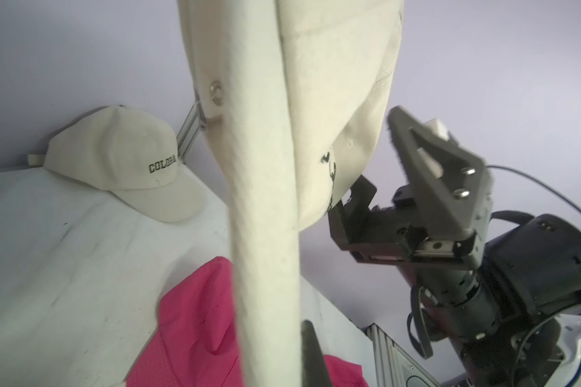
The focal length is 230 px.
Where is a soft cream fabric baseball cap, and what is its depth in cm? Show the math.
Position in the image: (117, 151)
Opposite edges: (116, 195), (153, 116)
Apparent size = √((153 − 116)² + (195 − 116)²) = 87 px
Actual size ≈ 15.1 cm
Depth = focal length × actual size ÷ apparent size = 230 × 15.1 ÷ 87 = 39.9 cm
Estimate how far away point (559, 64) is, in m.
0.432
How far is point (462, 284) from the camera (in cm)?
18.4
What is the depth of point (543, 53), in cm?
43.2
